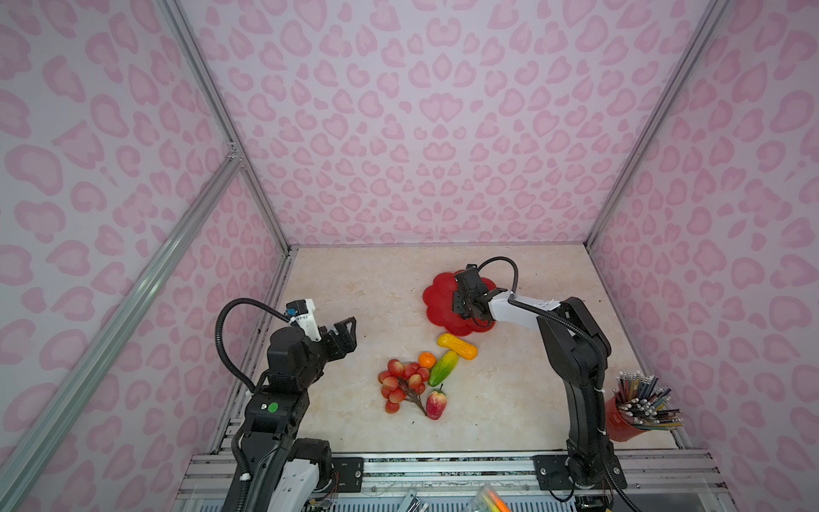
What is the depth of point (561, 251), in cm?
122.2
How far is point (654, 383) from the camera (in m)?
0.729
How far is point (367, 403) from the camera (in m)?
0.856
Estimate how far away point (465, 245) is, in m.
1.242
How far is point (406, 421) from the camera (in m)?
0.829
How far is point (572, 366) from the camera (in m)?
0.545
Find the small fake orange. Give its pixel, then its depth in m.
(427, 359), 0.891 m
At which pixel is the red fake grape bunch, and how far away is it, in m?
(403, 381), 0.856 m
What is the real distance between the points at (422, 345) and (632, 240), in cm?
76.4
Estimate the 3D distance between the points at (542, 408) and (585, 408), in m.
0.275
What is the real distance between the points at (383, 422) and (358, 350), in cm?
22.4
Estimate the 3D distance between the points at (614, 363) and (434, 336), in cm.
52.6
